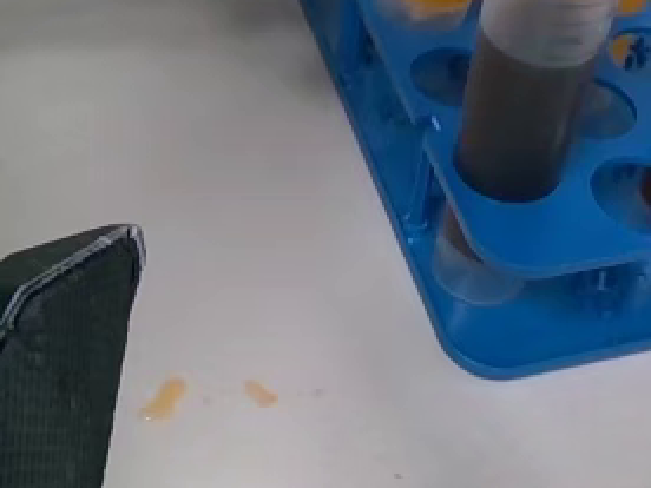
Identify whichever of pixel (211, 126) and the rack at (581, 312) lies farther from the camera.
pixel (211, 126)

Figure out whether pixel (64, 154) or pixel (560, 128) is nearer the camera.
pixel (560, 128)

Find the distance between pixel (31, 456) and the camera. In cm, please. A rough figure will do. Leave out the unit.
7

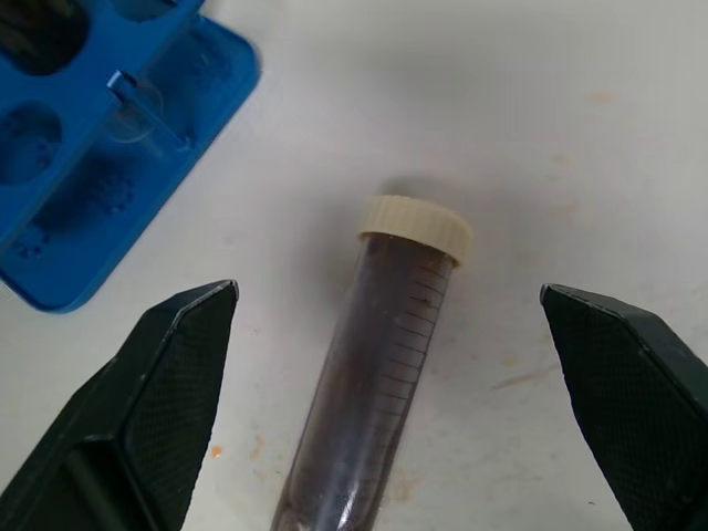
Figure out whether pixel (102, 190) or pixel (105, 110) is nearer the camera.
pixel (105, 110)

Find the distance between the cream screw cap at (416, 225) and the camera. In cm, please. A rough figure will do. Leave out the unit.
13

